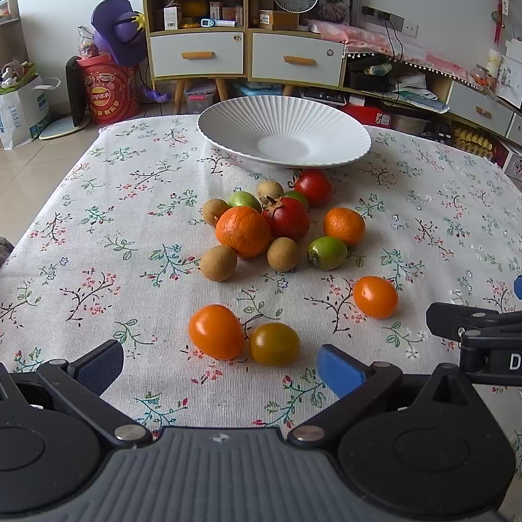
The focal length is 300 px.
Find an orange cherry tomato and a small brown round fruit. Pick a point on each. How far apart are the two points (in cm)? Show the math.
Orange cherry tomato: at (214, 327), depth ≈ 17.6 cm
Small brown round fruit: at (219, 259), depth ≈ 21.5 cm
Gap in the image plane ≈ 4.2 cm
Depth gap = 21.5 - 17.6 = 3.9 cm
Total distance = sqrt(gap in the image plane^2 + depth gap^2) = sqrt(4.2^2 + 3.9^2) = 5.7 cm
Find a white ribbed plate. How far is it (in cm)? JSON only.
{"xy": [289, 131], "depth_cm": 36.1}
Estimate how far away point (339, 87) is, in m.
0.962
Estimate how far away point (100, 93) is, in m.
1.056
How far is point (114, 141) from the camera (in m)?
0.385
